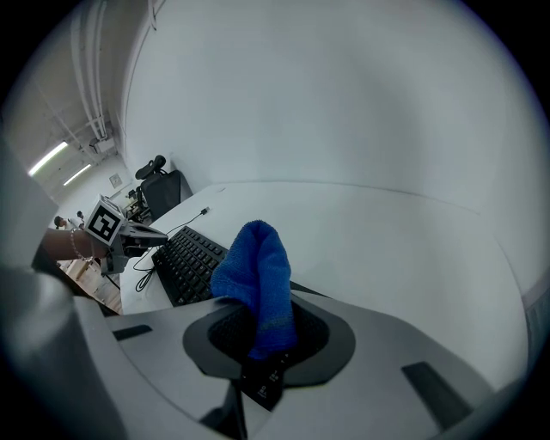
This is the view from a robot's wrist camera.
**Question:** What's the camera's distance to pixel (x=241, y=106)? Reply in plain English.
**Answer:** Depth: 36.3 cm.

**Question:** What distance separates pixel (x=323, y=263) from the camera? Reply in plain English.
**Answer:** It's 18.8 cm away.

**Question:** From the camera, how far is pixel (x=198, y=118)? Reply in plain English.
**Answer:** Pixel (x=198, y=118) sits about 47.2 cm away.

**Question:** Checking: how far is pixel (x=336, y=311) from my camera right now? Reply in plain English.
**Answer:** Pixel (x=336, y=311) sits about 6.5 cm away.

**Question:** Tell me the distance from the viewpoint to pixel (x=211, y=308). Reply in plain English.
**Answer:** It's 6.7 cm away.

